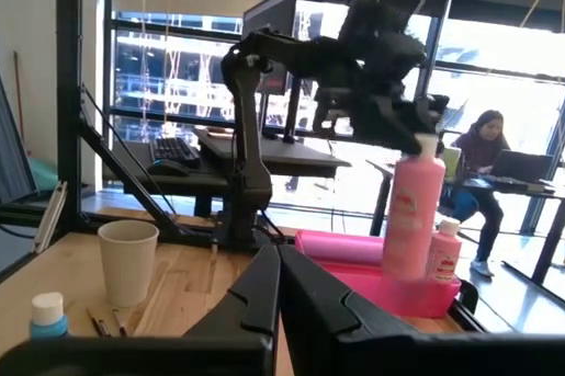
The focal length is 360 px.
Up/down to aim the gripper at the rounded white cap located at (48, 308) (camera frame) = down
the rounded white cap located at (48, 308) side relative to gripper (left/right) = left
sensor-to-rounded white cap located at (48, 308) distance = 336 millimeters
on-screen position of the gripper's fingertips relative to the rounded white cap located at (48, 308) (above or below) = above
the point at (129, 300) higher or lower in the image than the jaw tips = lower
